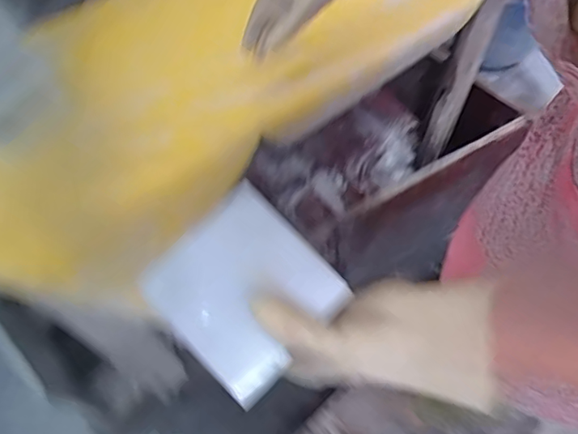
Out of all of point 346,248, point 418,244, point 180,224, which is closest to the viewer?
point 180,224

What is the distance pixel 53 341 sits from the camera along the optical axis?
3.234 ft

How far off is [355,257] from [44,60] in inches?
29.78

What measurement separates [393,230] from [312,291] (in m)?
0.837

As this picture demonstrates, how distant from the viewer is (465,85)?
3.275 feet

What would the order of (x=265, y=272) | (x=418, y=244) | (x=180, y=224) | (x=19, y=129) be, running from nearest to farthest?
(x=265, y=272), (x=19, y=129), (x=180, y=224), (x=418, y=244)

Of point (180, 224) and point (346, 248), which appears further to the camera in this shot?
point (346, 248)

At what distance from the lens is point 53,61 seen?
589mm

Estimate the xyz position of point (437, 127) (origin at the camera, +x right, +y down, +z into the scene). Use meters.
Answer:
(0.301, -0.181, 1.052)

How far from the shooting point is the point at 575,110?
21.21 inches

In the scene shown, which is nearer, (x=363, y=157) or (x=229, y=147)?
(x=229, y=147)

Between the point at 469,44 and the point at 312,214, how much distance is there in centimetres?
44.2

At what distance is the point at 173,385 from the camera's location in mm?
1126

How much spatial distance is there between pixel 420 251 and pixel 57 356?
84.8cm

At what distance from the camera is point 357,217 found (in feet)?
3.327

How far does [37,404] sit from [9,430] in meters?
0.069

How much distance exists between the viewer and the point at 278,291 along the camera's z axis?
34.4 cm

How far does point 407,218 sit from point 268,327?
0.860m

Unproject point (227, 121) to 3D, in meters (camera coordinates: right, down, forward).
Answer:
(-0.075, -0.117, 0.632)

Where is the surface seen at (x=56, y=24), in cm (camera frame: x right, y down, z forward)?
(-28.7, -23.7, 64.0)

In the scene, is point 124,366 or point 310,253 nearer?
point 310,253

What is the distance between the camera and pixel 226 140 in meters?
0.629

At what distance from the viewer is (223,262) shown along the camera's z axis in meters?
0.346
